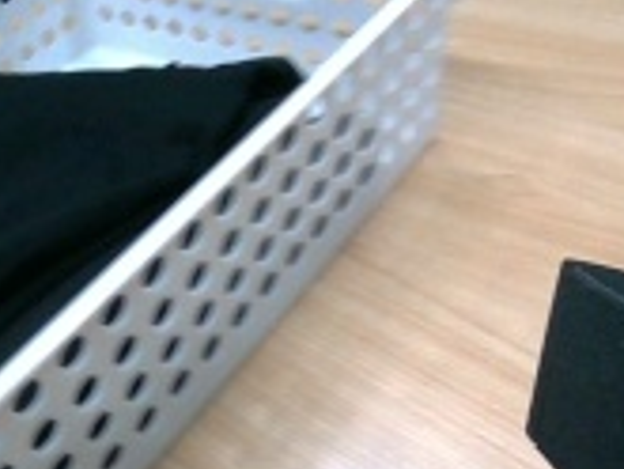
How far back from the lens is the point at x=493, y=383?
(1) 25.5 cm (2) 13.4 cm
(1) 25.5 cm
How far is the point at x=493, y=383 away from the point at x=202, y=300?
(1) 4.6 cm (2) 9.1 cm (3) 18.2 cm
(2) 9.1 cm
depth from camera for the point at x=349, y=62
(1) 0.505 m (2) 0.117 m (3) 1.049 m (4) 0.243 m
(4) 0.243 m
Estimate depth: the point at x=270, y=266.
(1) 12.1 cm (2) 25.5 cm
(2) 25.5 cm
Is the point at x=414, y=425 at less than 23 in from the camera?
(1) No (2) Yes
(2) Yes
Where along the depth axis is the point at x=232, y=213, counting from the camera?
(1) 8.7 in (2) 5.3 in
(1) 8.7 in
